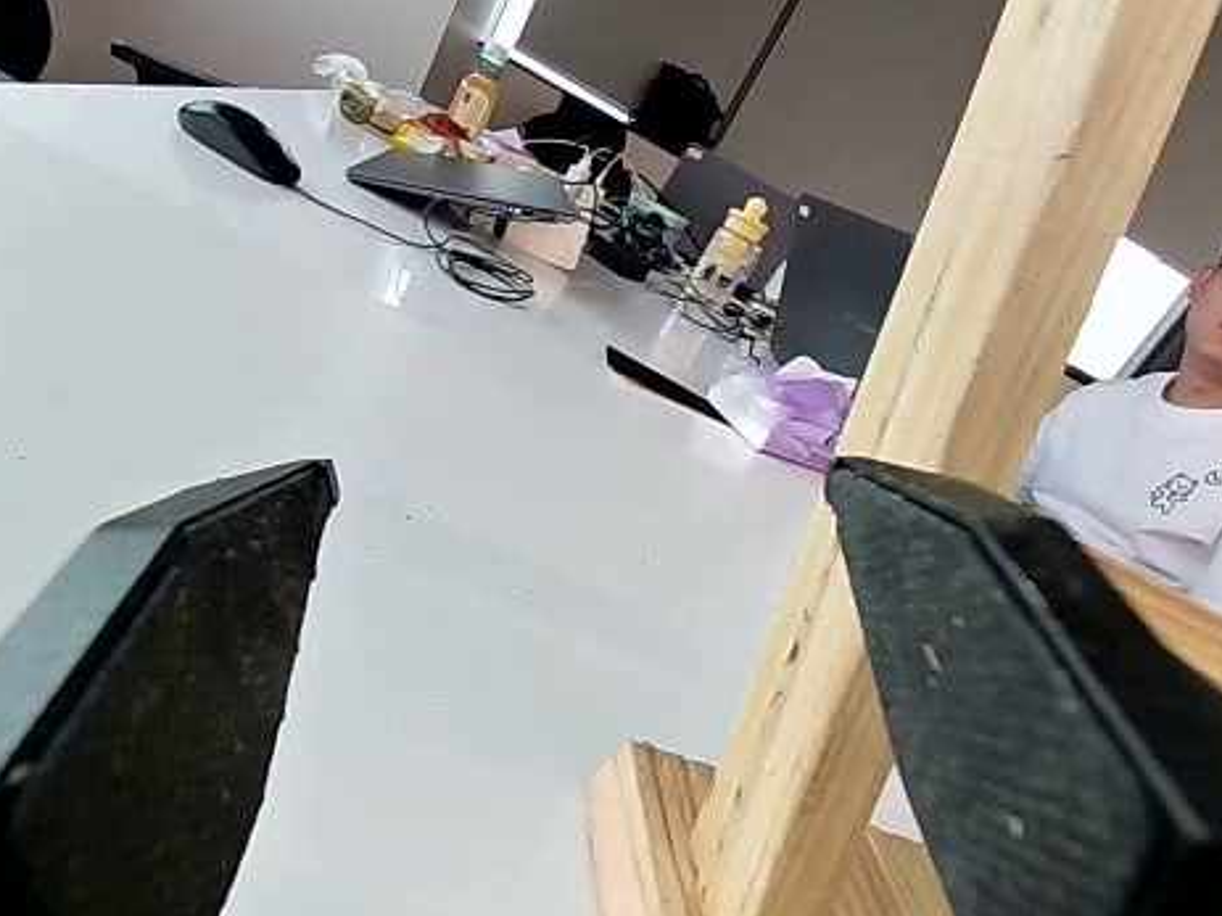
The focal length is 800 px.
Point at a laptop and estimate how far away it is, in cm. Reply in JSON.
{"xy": [523, 191], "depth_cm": 89.9}
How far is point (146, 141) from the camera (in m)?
0.576
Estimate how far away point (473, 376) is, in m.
0.493
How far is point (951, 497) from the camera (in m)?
0.078
